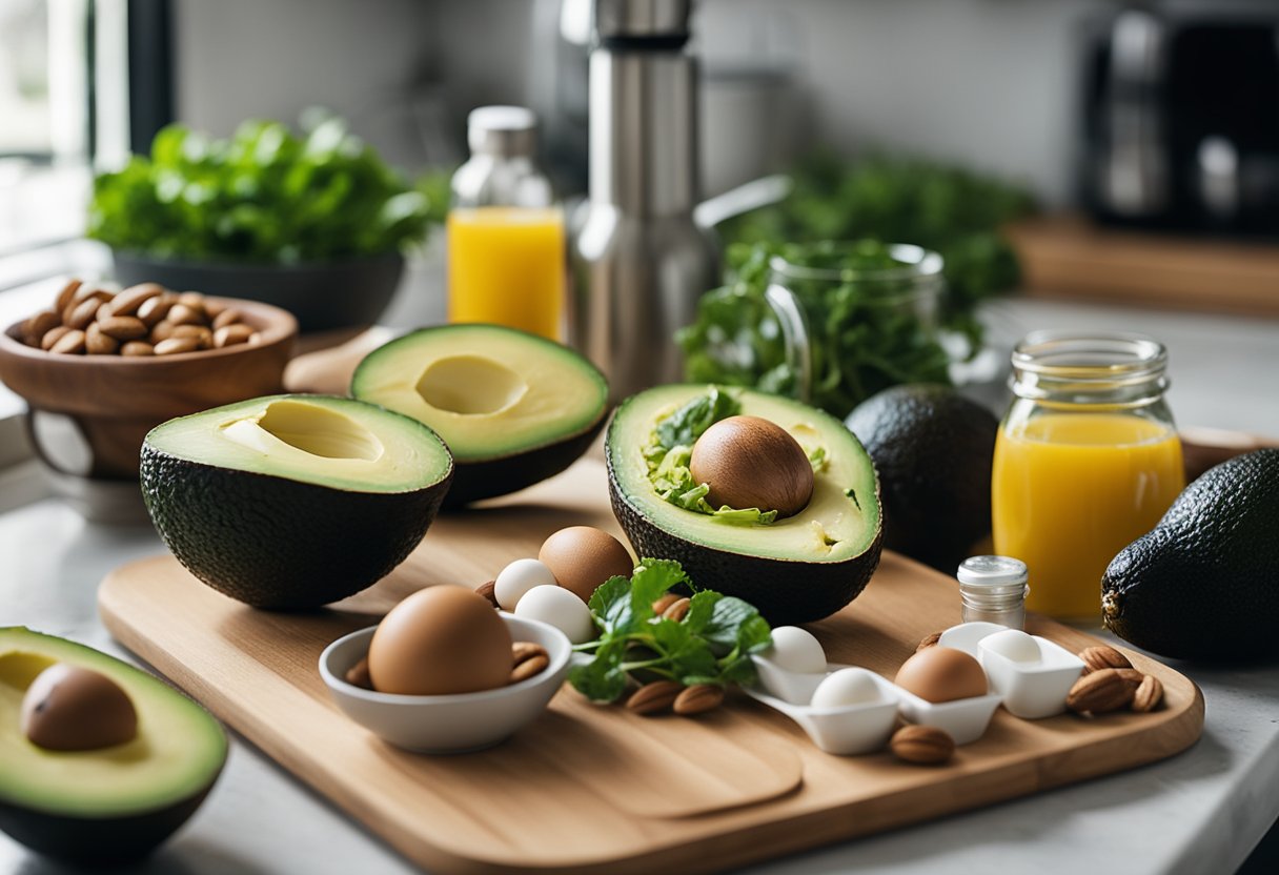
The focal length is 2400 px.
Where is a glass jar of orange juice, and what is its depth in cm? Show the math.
Location: (1081, 462)
Edge pixels: (1053, 615), (1107, 334)
Apparent size = √((1107 − 1053)² + (615 − 334)²) = 286 px
True size ≈ 12.1 cm
Depth = focal length × true size / apparent size = 2400 × 12.1 / 286 = 101.5 cm
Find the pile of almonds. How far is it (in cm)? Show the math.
Location: (135, 323)
Edge pixels: (24, 323), (255, 332)
Apparent size = √((255 − 24)² + (332 − 323)²) = 231 px
True size ≈ 10.6 cm
Depth = focal length × true size / apparent size = 2400 × 10.6 / 231 = 110.1 cm
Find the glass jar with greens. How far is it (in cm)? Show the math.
Location: (823, 321)
Edge pixels: (679, 337), (940, 311)
Apparent size = √((940 − 679)² + (337 − 311)²) = 262 px
True size ≈ 13.1 cm
Depth = focal length × true size / apparent size = 2400 × 13.1 / 262 = 120.0 cm
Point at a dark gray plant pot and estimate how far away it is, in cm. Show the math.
Location: (283, 285)
Edge pixels: (117, 270), (392, 296)
Apparent size = √((392 − 117)² + (296 − 270)²) = 276 px
True size ≈ 15.0 cm
Depth = focal length × true size / apparent size = 2400 × 15.0 / 276 = 130.4 cm
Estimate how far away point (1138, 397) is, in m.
1.016
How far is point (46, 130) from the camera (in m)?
1.694
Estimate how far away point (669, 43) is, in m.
1.252
